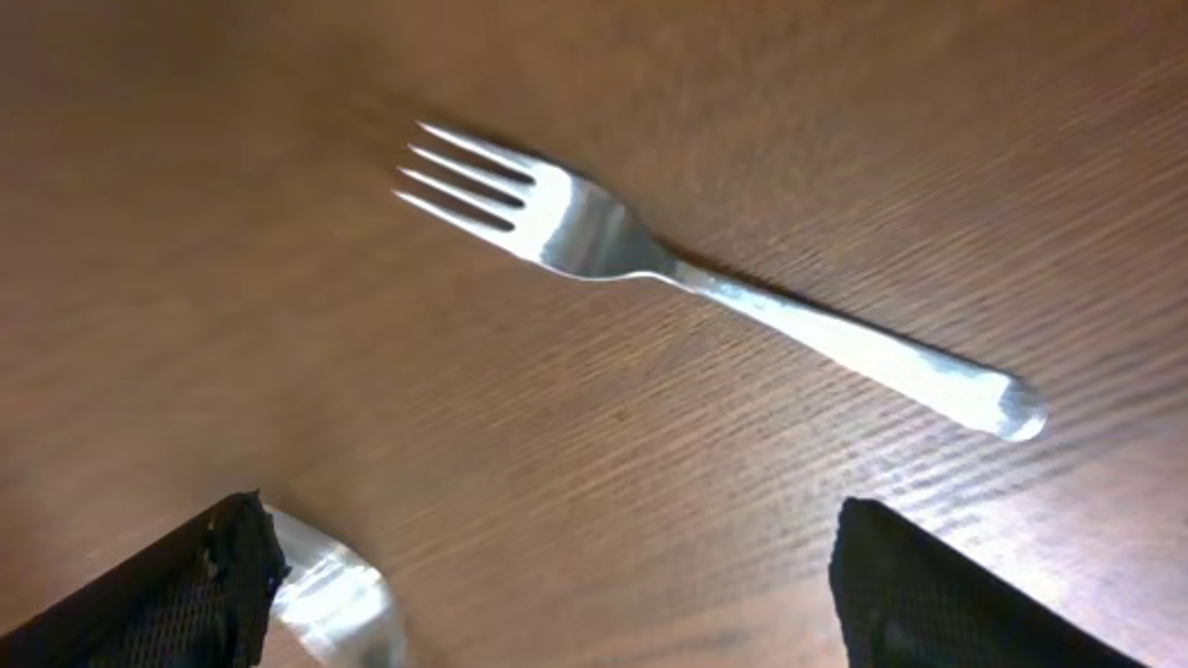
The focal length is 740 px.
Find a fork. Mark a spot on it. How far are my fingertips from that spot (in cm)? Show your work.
Where the fingertips would meet: at (544, 534), depth ≈ 9.5 cm
Fork: at (569, 229), depth ≈ 19.9 cm
Ahead = object depth - fingertip depth = 19.9 - 9.5 = 10.4 cm
Right of the fingertips ≈ 0.7 cm
Down from the fingertips ≈ -4.4 cm
Distance = √(ahead² + right² + down²) = √(10.4² + 0.7² + (-4.4)²) = 11.3 cm
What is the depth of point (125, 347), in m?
0.20
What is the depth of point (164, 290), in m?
0.20
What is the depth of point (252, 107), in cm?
19.4
